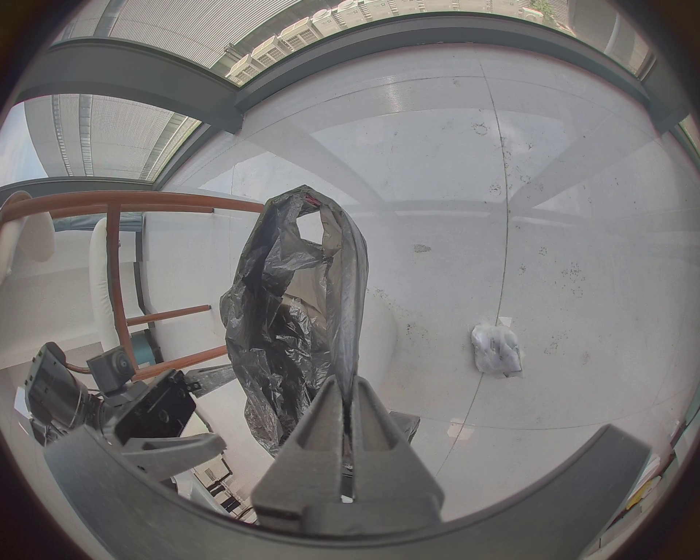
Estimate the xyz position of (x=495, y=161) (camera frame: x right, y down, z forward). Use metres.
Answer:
(0.280, -0.228, 0.269)

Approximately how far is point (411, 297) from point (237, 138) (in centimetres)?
81.2

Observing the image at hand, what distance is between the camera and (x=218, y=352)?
46.5 centimetres

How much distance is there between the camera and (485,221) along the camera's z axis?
0.974 feet

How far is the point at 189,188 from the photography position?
29.40 inches

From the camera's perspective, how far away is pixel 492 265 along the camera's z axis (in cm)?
30.1

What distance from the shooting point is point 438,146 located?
1.015 feet

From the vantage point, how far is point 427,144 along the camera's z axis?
31.8 cm

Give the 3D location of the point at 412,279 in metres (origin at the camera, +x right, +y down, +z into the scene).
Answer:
(0.126, -0.003, 0.368)

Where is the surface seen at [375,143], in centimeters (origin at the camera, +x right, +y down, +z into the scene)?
(5.8, -30.3, 36.0)

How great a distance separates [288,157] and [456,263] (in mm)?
499

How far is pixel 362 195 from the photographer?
1.278ft

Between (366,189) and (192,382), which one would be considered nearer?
(192,382)

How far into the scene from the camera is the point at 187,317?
91.6 centimetres

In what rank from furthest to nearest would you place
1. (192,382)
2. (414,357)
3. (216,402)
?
1. (216,402)
2. (414,357)
3. (192,382)

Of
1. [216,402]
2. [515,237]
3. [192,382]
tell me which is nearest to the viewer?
[192,382]

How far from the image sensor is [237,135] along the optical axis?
0.545 meters

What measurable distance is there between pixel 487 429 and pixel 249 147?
1082 mm

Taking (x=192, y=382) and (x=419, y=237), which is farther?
(x=419, y=237)

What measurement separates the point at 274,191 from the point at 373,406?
567mm

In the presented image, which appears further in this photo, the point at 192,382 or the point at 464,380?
the point at 464,380

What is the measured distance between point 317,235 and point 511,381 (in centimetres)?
56.1

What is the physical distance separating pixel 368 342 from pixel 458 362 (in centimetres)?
20.0
